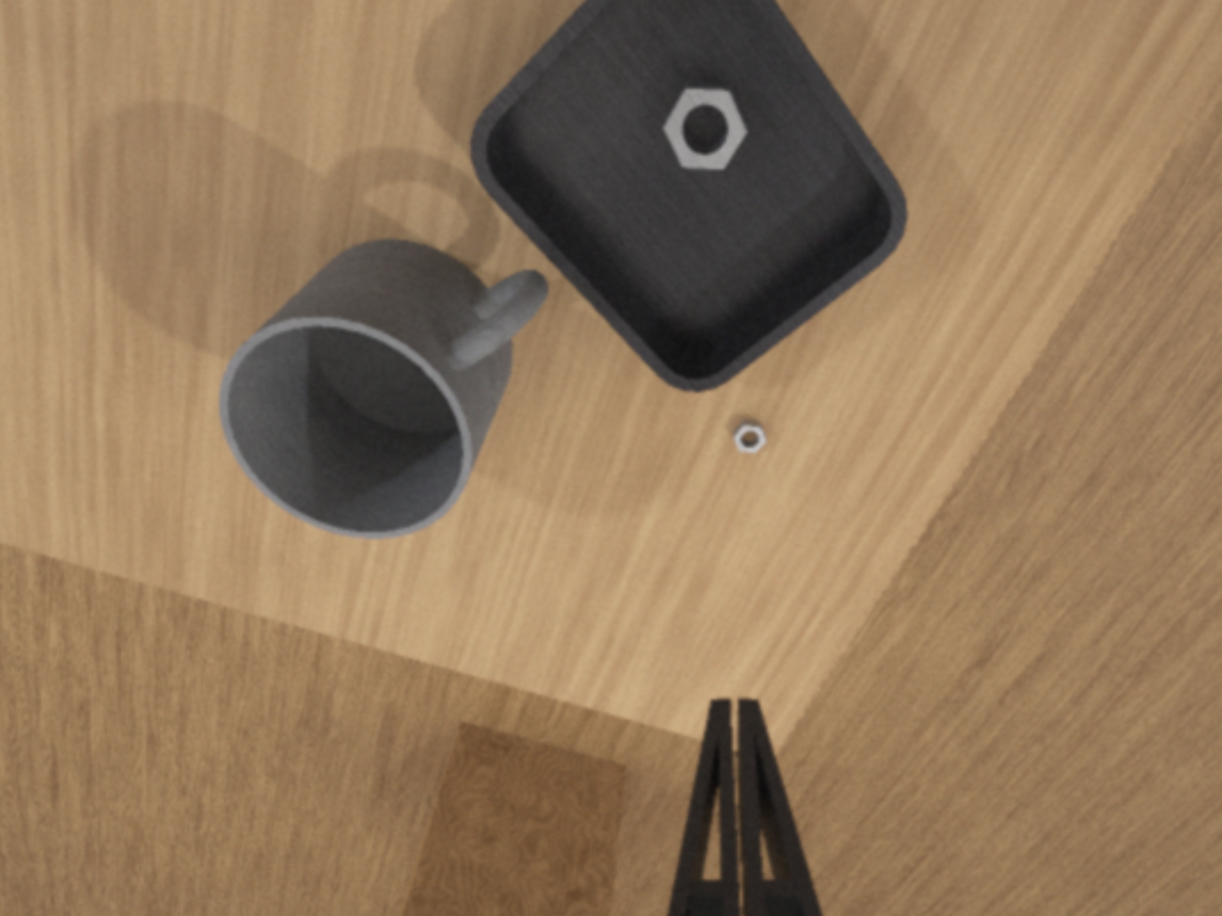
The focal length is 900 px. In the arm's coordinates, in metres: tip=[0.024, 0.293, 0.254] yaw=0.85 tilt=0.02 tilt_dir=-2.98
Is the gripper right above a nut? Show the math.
Nut: at (725, 145)
Spot straight below the gripper: (718, 176)
Offset right in the picture ≈ 0.002 m
Offset up in the picture ≈ 0.014 m
Picture right, in the arm's axes = (cos(yaw), sin(yaw)) = (cos(0.85), sin(0.85)) = (0.660, 0.751)
Picture up, in the arm's axes = (-sin(yaw), cos(yaw)) = (-0.751, 0.660)
Move = offset right · picture right + offset up · picture up = 0.002 · (0.660, 0.751) + 0.014 · (-0.751, 0.660) = (-0.009, 0.011) m
Target = tip + move = (0.024, 0.293) + (-0.009, 0.011) = (0.015, 0.304) m
Distance to move = √((-0.009)² + 0.011²) = 0.014 m
Lined up (within 0.02 m)? 0.014 < 0.02, so yes
